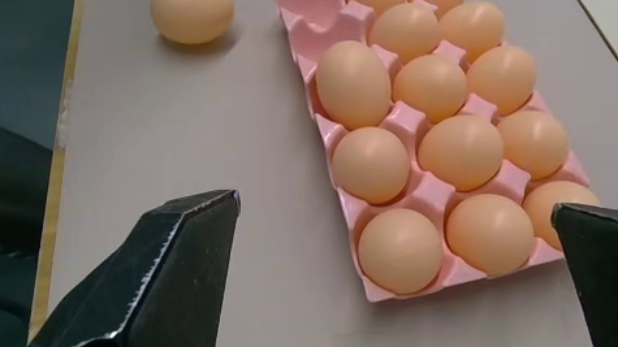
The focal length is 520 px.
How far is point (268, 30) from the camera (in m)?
0.348
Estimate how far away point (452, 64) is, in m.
0.289
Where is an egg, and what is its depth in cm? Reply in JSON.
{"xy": [193, 11], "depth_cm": 30.4}
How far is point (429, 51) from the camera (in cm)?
31.3
